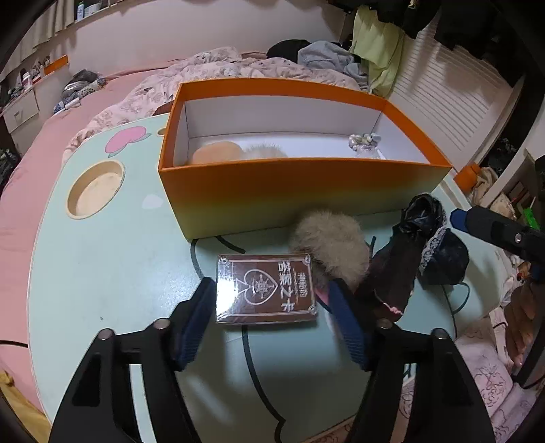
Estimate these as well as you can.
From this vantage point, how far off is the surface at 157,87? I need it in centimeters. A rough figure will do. 48 cm.
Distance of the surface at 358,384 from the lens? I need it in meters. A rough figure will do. 0.10 m.
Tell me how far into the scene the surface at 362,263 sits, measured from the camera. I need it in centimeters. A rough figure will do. 12 cm.
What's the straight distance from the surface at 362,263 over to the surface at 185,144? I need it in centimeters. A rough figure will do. 18 cm.
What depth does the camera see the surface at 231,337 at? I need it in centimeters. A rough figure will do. 11 cm.
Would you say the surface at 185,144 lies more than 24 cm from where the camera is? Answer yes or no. No.
